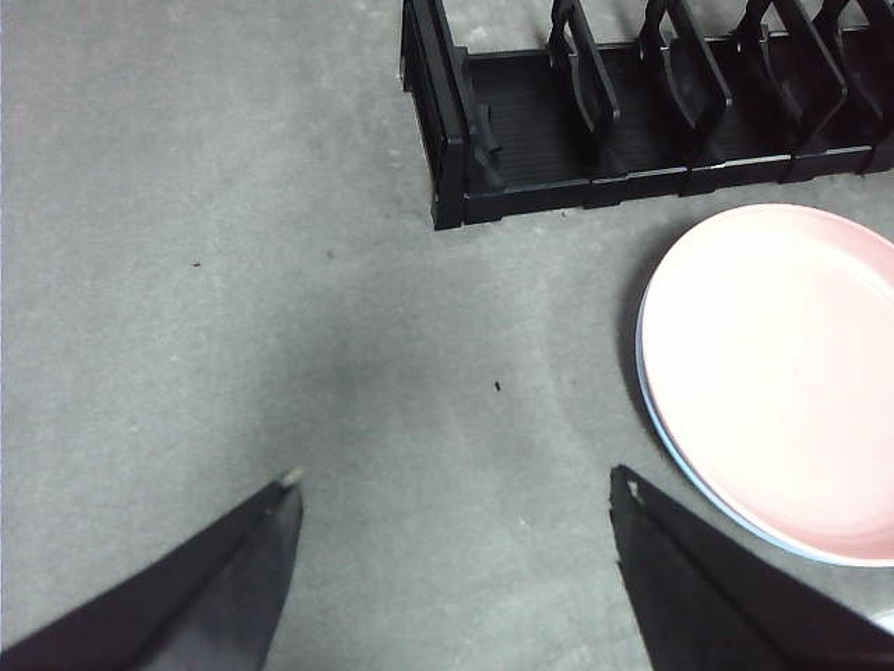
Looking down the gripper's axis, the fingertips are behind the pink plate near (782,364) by 0.229 m.
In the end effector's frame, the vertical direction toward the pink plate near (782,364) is down.
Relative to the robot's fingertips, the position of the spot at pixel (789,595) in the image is lower.
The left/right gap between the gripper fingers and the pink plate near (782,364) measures 0.184 m to the right.
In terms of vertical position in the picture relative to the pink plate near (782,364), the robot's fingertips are further down.
